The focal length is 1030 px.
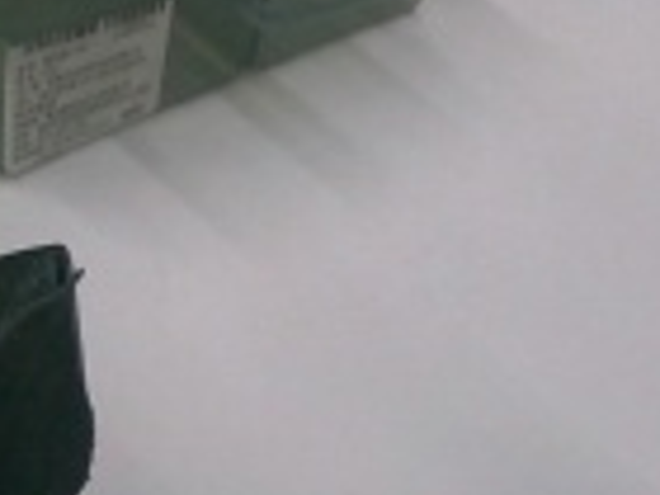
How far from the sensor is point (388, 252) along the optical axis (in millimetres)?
205

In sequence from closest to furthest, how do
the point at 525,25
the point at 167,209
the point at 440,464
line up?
the point at 440,464
the point at 167,209
the point at 525,25

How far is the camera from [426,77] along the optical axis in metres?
0.250

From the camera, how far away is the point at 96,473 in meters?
0.159

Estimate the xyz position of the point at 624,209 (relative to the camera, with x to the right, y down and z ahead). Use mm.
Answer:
(69, -9, 232)

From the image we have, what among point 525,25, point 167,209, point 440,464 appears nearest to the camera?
point 440,464

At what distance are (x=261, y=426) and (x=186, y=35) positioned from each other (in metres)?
0.079

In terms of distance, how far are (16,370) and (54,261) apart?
0.013 meters

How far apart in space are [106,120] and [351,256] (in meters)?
0.054

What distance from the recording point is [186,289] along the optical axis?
18.7 centimetres

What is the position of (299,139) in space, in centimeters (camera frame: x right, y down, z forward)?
(-0.6, -2.4, 22.3)

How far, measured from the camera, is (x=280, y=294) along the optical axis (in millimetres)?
191

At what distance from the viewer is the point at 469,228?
0.216 metres

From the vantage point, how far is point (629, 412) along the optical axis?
0.190 meters

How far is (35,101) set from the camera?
0.185 meters

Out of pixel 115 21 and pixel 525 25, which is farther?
pixel 525 25

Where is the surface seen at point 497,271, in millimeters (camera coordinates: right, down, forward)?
(35, 5, 209)

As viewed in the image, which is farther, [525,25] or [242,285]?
[525,25]

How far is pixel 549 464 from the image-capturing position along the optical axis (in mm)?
178

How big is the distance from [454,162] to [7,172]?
9.5 cm

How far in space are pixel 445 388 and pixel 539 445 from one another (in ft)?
0.064

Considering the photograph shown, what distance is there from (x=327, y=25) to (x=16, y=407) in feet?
0.567
